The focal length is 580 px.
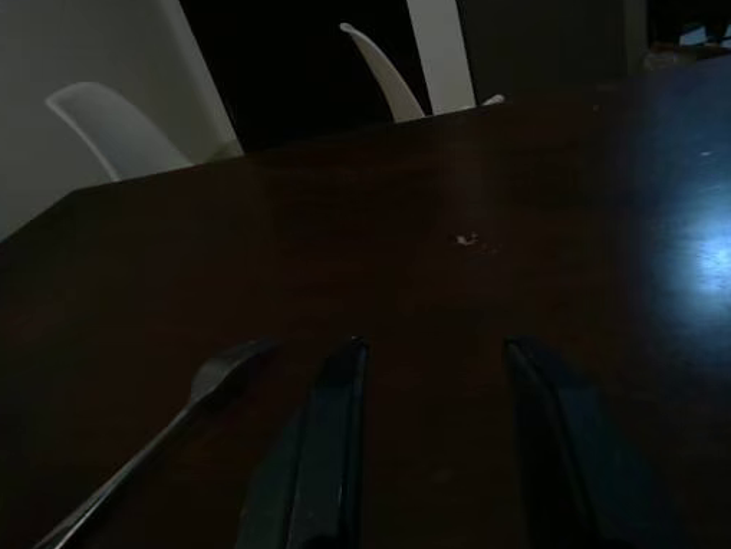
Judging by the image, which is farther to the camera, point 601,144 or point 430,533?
point 601,144

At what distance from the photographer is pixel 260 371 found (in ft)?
0.981

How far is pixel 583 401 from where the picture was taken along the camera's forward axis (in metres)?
0.082

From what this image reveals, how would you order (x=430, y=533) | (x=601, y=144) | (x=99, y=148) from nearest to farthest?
(x=430, y=533)
(x=601, y=144)
(x=99, y=148)

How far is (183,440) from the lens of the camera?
10.74 inches

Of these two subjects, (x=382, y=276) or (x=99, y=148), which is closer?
(x=382, y=276)

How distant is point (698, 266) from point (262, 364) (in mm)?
217

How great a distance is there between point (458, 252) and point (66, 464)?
23.4 cm

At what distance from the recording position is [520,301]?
0.288 meters

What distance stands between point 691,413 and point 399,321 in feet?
0.459

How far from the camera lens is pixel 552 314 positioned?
10.72 inches

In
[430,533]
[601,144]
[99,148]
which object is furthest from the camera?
[99,148]

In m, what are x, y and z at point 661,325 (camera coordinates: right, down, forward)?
(0.124, 0.022, 0.245)

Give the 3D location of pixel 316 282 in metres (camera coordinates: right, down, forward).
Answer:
(-0.030, 0.005, 0.363)

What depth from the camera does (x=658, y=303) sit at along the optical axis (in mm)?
257

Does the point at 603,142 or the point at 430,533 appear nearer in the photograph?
the point at 430,533

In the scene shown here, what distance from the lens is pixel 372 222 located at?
1.362 ft

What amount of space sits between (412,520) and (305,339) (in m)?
0.131

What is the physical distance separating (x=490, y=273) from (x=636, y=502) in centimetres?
25.2

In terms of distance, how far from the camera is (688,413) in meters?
0.205

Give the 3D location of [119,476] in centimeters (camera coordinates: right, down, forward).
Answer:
(-10.9, 9.0, 26.1)

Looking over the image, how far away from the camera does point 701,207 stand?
1.016 feet

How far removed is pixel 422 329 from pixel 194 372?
126 mm
